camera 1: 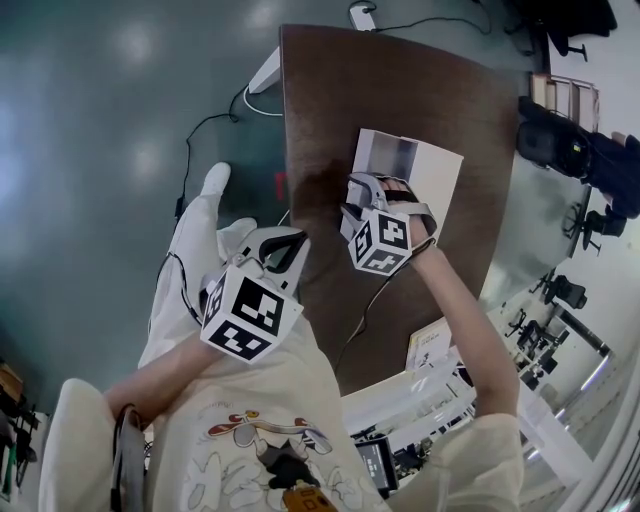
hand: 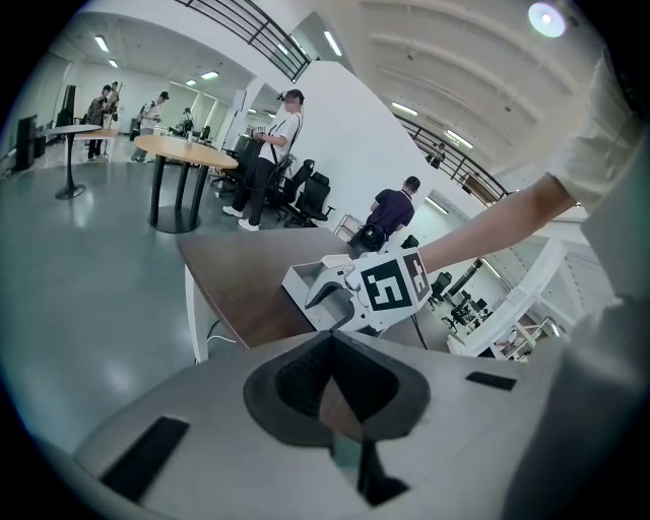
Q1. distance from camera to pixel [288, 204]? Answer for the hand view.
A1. I'd say 271.1 cm.

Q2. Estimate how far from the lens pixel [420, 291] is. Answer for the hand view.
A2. Looks like 15.2 cm.

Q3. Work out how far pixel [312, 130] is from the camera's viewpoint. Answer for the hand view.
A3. Close to 236.6 cm.

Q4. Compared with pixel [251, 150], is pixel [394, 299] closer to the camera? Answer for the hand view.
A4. yes

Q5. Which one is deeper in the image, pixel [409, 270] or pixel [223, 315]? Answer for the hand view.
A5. It would be pixel [223, 315].

